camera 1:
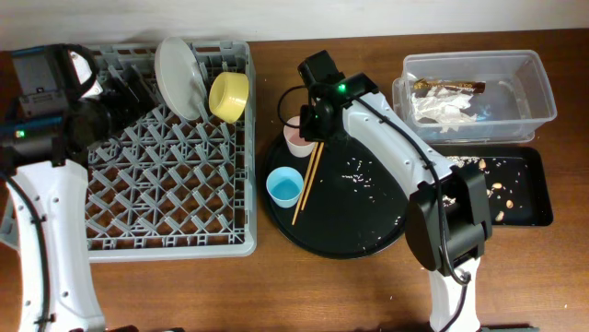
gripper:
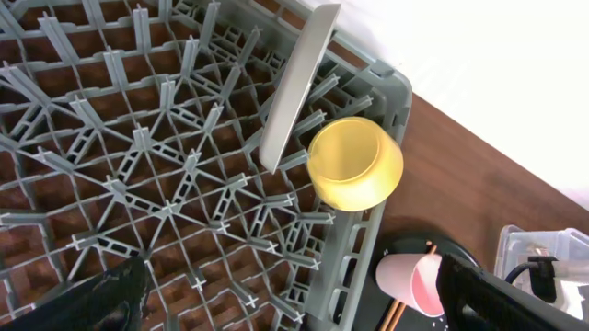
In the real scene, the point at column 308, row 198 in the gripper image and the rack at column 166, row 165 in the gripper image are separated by 188mm, point to point.
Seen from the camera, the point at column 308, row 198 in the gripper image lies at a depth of 419mm.
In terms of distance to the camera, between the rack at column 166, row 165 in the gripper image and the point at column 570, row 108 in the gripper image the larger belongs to the point at column 570, row 108 in the gripper image.
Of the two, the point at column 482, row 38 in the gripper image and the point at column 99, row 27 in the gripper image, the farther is the point at column 482, row 38 in the gripper image.
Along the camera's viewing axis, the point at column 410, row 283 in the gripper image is 365mm out.
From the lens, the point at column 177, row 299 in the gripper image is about 336mm away.
